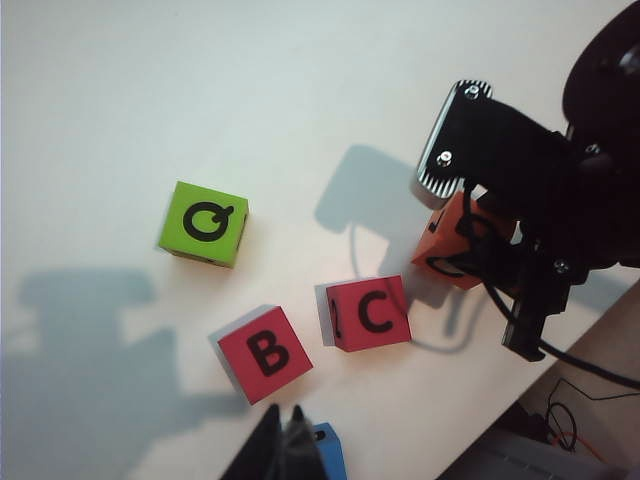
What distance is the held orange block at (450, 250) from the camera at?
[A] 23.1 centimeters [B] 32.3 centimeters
[B] 32.3 centimeters
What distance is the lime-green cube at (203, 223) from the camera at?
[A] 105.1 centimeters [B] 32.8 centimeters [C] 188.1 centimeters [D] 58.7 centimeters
[B] 32.8 centimeters
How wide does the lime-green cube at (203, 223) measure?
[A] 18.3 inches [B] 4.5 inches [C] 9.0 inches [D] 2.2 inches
[D] 2.2 inches
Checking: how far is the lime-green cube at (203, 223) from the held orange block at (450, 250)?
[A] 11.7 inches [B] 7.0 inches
[B] 7.0 inches
